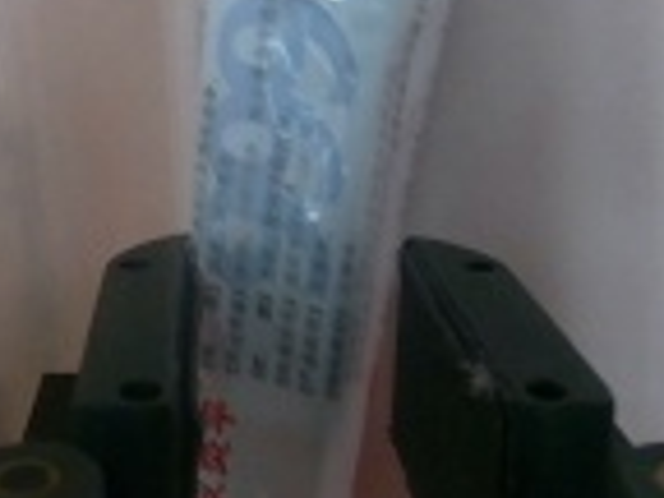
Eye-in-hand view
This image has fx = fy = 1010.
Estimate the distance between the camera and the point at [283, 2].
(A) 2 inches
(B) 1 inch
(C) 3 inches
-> C
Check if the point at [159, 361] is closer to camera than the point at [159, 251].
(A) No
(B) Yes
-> B
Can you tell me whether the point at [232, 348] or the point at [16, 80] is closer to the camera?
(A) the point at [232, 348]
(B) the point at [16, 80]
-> A
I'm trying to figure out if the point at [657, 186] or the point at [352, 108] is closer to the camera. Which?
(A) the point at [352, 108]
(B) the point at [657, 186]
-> A
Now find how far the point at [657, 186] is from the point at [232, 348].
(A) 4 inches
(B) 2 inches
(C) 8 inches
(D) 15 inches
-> B
